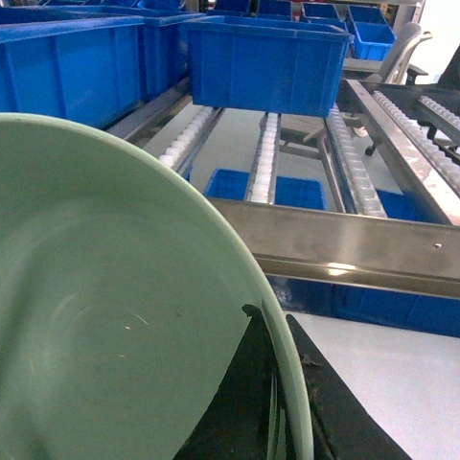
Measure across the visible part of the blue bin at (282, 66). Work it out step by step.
Actual span ≈ 33.2 cm
Edges: (189, 58), (340, 72)
Apparent span = √((340 − 189)² + (72 − 58)²) = 152 px
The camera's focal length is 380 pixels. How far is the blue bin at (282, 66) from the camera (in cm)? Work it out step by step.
Distance = focal length × actual span / apparent span = 380 × 33.2 / 152 = 83.0 cm
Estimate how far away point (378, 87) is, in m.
1.308
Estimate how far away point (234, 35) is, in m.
0.816
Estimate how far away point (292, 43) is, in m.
0.807
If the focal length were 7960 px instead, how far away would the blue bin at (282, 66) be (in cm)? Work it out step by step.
Distance = focal length × actual span / apparent span = 7960 × 33.2 / 152 = 1738.6 cm
